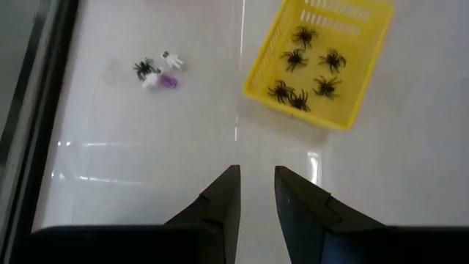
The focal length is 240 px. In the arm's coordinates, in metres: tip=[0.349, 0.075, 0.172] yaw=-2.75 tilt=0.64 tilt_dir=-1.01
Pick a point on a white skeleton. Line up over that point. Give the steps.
White skeleton: at (171, 58)
Spot straight below the gripper: (265, 192)
Gap right in the image ≈ -0.117 m
Gap up in the image ≈ 0.174 m
Image right, in the arm's axes = (cos(yaw), sin(yaw)) = (cos(-2.75), sin(-2.75)) = (-0.924, -0.382)
Image up, in the arm's axes = (-sin(yaw), cos(yaw)) = (0.382, -0.924)
Move = gap right × image right + gap up × image up = -0.117 × (-0.924, -0.382) + 0.174 × (0.382, -0.924) = (0.175, -0.116) m
Target = tip + move = (0.349, 0.075) + (0.175, -0.116) = (0.524, -0.041) m
Distance to move = √(0.175² + (-0.116)²) = 0.210 m
Lined up before moving (within 0.02 m)? 0.210 ≥ 0.02, so no
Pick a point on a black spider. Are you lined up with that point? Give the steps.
Black spider: at (334, 59)
Spot straight below the gripper: (265, 192)
Gap right in the image ≈ 0.092 m
Gap up in the image ≈ 0.158 m
Image right, in the arm's axes = (cos(yaw), sin(yaw)) = (cos(-2.75), sin(-2.75)) = (-0.924, -0.382)
Image up, in the arm's axes = (-sin(yaw), cos(yaw)) = (0.382, -0.924)
Move = gap right × image right + gap up × image up = 0.092 × (-0.924, -0.382) + 0.158 × (0.382, -0.924) = (-0.025, -0.181) m
Target = tip + move = (0.349, 0.075) + (-0.025, -0.181) = (0.324, -0.106) m
Distance to move = √((-0.025)² + (-0.181)²) = 0.183 m
Lined up (within 0.02 m)? 0.183 ≥ 0.02, so no
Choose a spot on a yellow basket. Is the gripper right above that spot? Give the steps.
Yellow basket: at (349, 22)
Spot straight below the gripper: (265, 192)
Gap right in the image ≈ 0.108 m
Gap up in the image ≈ 0.193 m
Image right, in the arm's axes = (cos(yaw), sin(yaw)) = (cos(-2.75), sin(-2.75)) = (-0.924, -0.382)
Image up, in the arm's axes = (-sin(yaw), cos(yaw)) = (0.382, -0.924)
Move = gap right × image right + gap up × image up = 0.108 × (-0.924, -0.382) + 0.193 × (0.382, -0.924) = (-0.026, -0.220) m
Target = tip + move = (0.349, 0.075) + (-0.026, -0.220) = (0.323, -0.145) m
Distance to move = √((-0.026)² + (-0.220)²) = 0.222 m
Lined up (within 0.02 m)? 0.222 ≥ 0.02, so no
